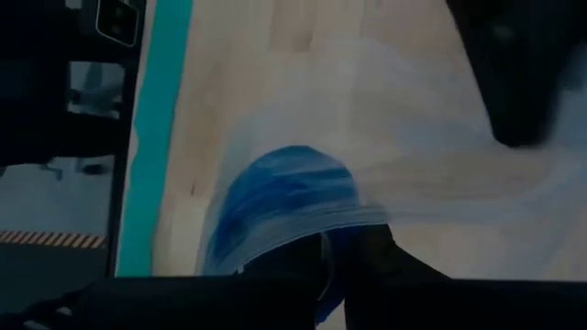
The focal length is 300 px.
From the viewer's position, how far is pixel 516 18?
2.82 inches

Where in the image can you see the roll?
(274,211)

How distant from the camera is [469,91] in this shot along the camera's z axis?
22.7cm

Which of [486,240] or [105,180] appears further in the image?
[105,180]

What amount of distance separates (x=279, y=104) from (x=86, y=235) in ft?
4.899

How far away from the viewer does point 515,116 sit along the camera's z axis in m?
0.084

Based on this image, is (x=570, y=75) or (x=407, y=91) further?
(x=407, y=91)

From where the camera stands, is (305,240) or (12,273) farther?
(12,273)

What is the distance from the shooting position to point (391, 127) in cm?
24.5

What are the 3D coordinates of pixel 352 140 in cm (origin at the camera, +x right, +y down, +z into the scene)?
(4.9, -2.2, 25.5)

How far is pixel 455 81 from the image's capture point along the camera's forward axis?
0.230 meters

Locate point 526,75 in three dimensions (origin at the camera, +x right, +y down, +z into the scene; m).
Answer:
(0.060, -0.023, 0.076)

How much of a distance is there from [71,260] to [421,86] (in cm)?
171.1

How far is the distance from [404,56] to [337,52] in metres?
0.056

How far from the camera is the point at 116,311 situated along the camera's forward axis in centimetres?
3.6

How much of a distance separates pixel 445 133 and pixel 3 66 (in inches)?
39.71

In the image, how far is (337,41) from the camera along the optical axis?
260 millimetres

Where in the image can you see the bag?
(303, 228)

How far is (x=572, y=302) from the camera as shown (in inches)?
1.37
